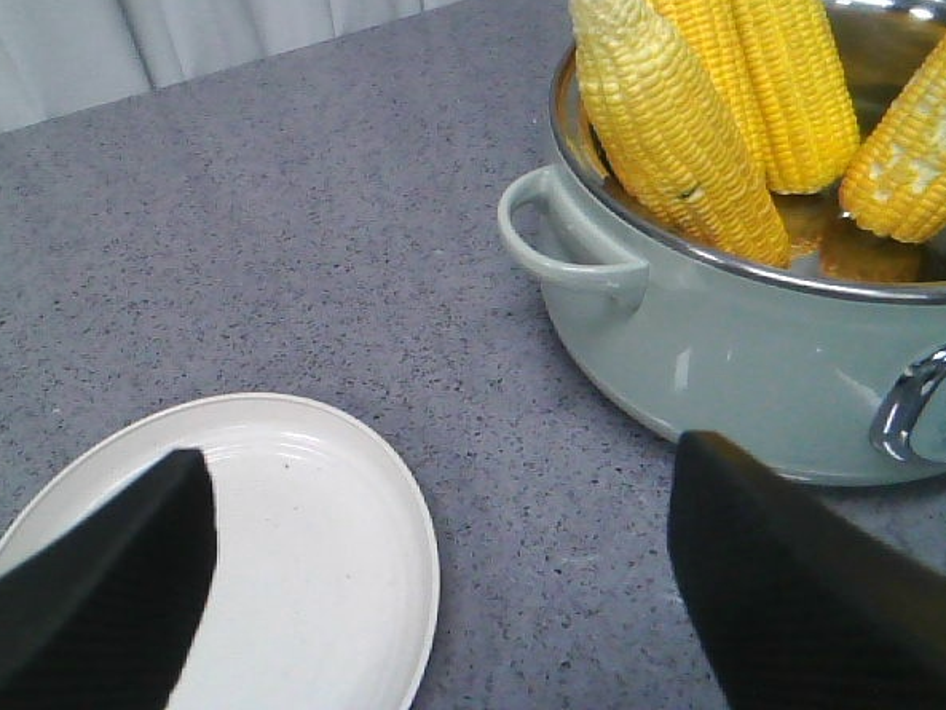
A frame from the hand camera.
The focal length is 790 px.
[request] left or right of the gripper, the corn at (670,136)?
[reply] right
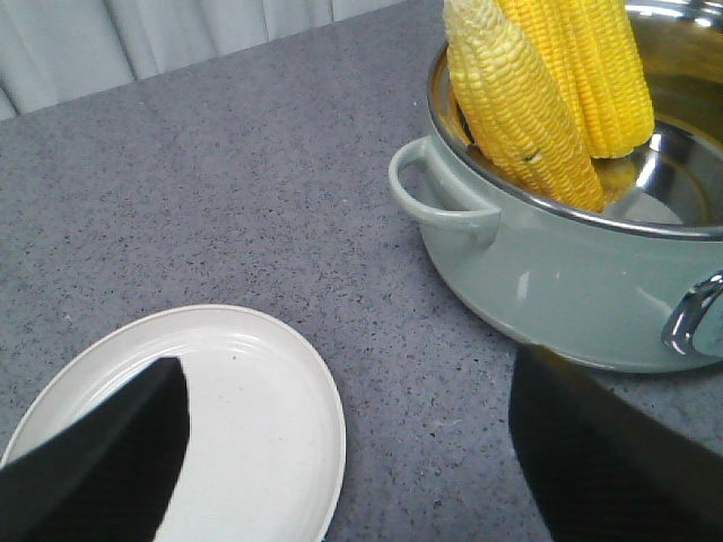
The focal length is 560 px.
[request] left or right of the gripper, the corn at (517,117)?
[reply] right
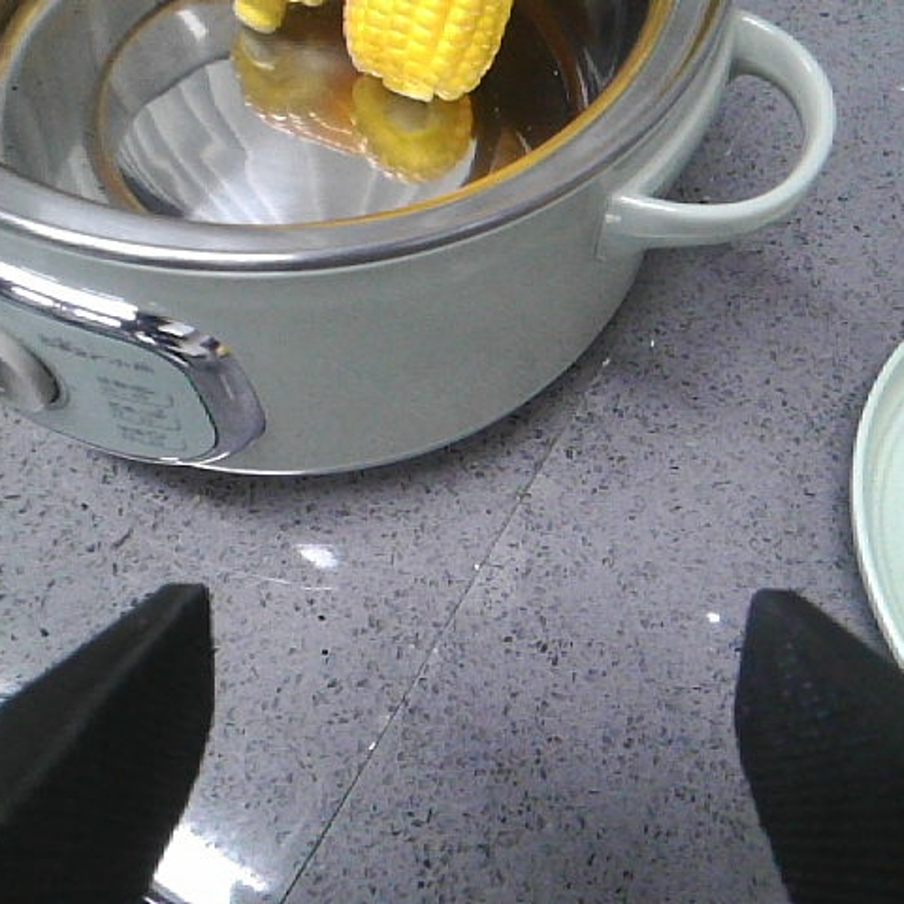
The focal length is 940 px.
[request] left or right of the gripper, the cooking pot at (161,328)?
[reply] left
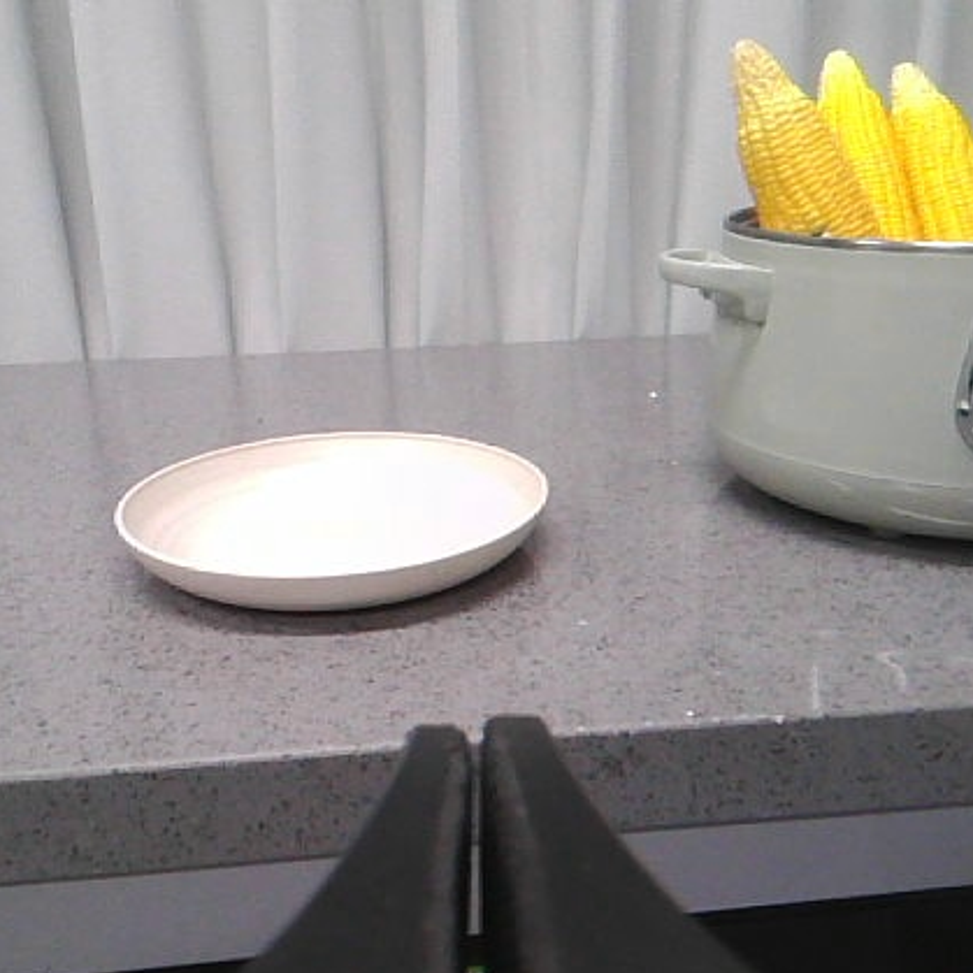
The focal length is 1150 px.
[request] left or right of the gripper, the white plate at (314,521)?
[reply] left
